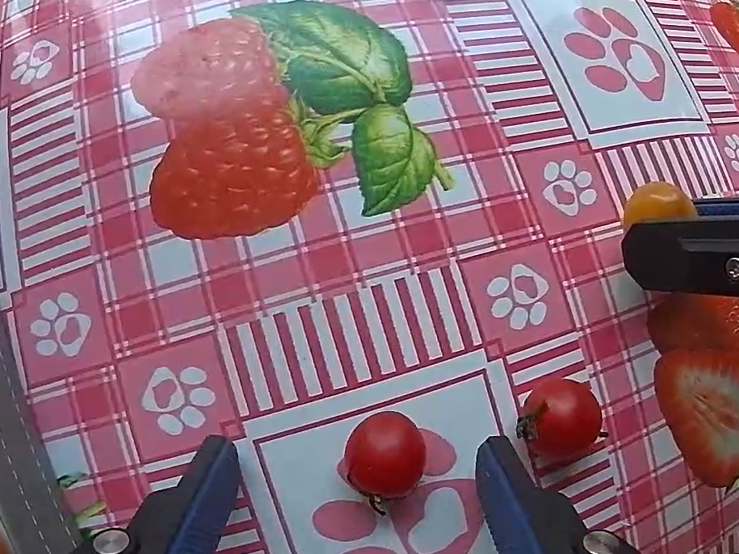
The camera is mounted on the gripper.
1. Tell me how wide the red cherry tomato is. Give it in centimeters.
2.2
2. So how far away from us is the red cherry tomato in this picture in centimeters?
11.4
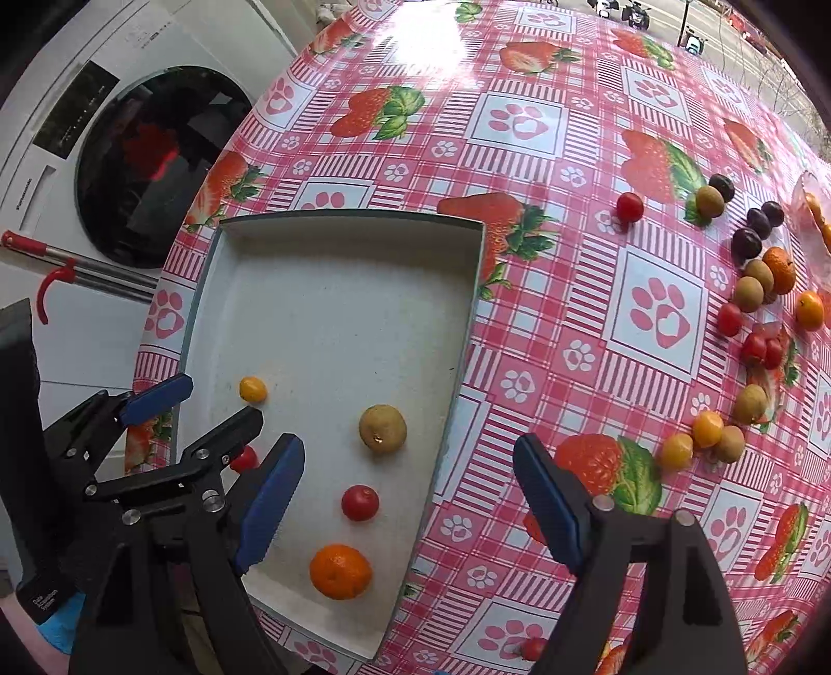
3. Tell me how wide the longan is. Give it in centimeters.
2.6
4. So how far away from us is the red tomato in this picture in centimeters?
17.0
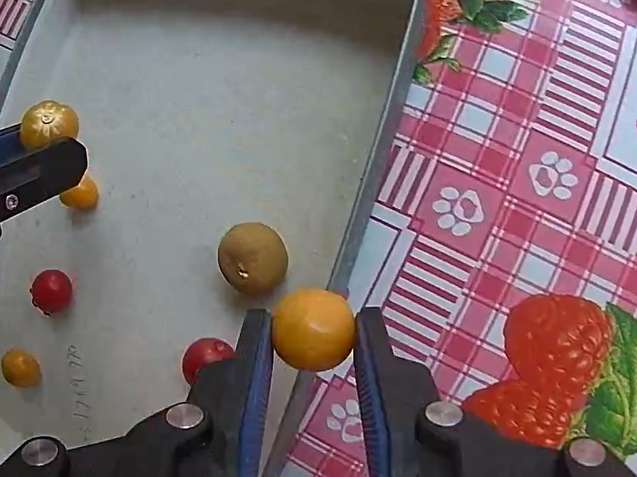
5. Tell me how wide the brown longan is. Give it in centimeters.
2.7
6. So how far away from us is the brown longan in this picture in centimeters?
17.2
